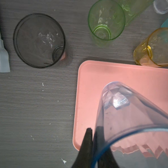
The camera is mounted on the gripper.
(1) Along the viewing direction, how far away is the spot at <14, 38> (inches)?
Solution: 6.6 in
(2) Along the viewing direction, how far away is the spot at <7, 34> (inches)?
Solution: 12.0 in
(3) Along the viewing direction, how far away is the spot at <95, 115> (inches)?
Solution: 12.1 in
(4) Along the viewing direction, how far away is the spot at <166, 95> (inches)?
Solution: 11.3 in
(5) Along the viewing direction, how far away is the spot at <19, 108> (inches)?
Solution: 12.7 in
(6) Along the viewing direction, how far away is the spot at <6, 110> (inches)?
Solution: 12.8 in
